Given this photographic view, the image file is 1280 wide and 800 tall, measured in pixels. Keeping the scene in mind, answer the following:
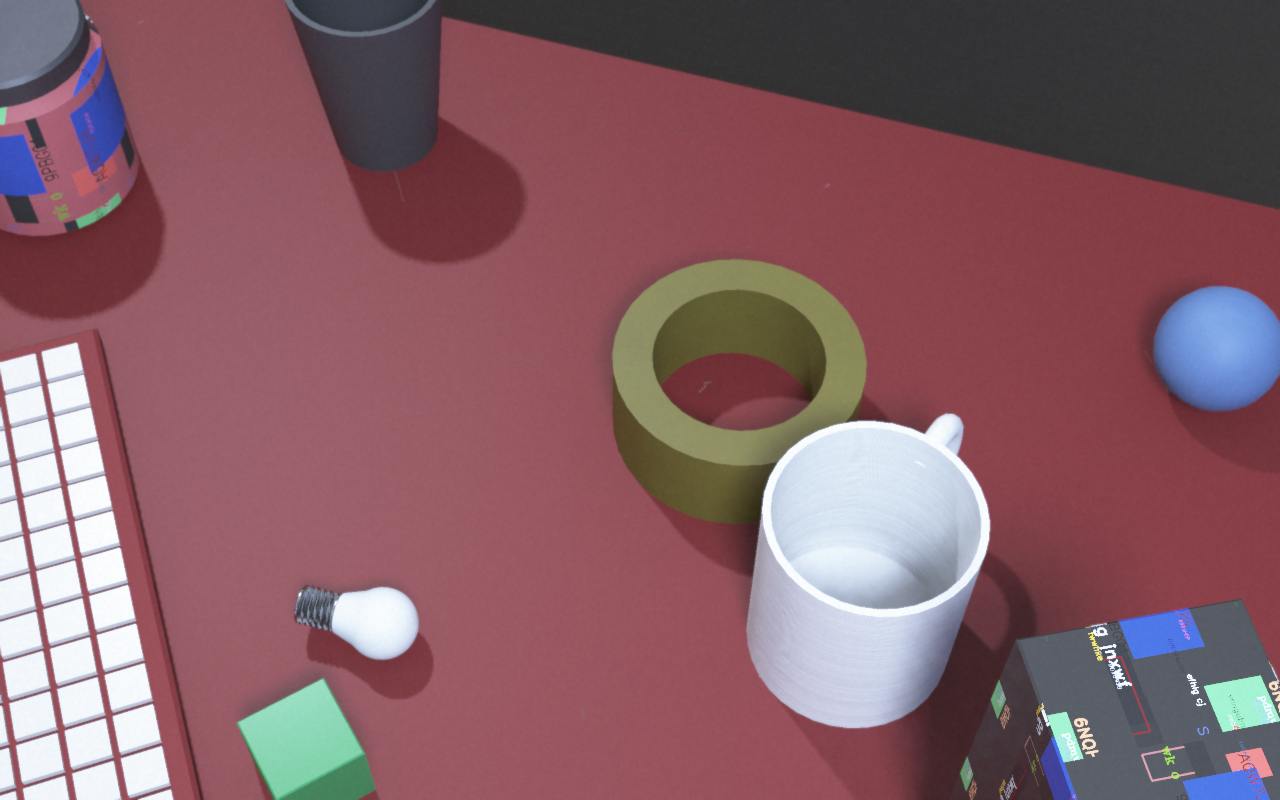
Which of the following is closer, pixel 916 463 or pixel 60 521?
pixel 916 463

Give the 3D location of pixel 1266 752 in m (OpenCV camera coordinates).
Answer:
(0.175, 0.099, 0.486)

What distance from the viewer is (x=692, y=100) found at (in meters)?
0.912

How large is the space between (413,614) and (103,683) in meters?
0.128

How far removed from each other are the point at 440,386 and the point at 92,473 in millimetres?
159

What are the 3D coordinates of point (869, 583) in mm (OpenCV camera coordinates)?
(98, 79, 746)

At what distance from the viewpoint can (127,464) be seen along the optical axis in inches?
30.30

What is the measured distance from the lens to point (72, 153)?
32.08 inches

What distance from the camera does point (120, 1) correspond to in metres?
0.950

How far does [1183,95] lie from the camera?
1200 mm

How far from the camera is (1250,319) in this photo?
764 mm

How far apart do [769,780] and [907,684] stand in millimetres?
68

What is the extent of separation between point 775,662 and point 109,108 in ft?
1.349

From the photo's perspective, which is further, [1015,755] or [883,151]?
[883,151]

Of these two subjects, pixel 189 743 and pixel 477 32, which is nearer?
pixel 189 743

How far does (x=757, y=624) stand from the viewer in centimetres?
70.2

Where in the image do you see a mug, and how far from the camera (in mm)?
[865,551], 755 mm

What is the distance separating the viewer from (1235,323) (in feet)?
2.501
